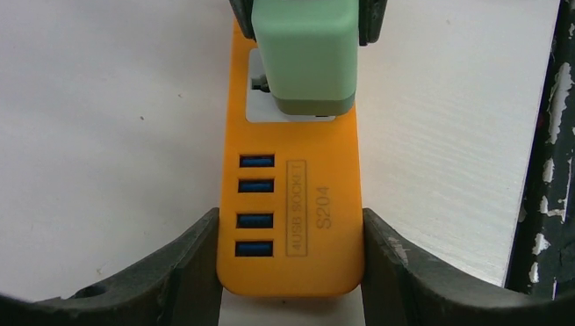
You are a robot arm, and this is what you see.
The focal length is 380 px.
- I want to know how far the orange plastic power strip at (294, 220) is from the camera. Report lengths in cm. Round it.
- About 13 centimetres.
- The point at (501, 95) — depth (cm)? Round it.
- 18 centimetres, roughly.
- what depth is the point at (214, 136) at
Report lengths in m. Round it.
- About 0.17 metres.
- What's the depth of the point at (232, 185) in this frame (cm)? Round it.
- I'd say 13 centimetres.
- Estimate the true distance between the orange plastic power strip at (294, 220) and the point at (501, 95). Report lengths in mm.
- Best guess: 124 millimetres.
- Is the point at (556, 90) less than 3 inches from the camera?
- no
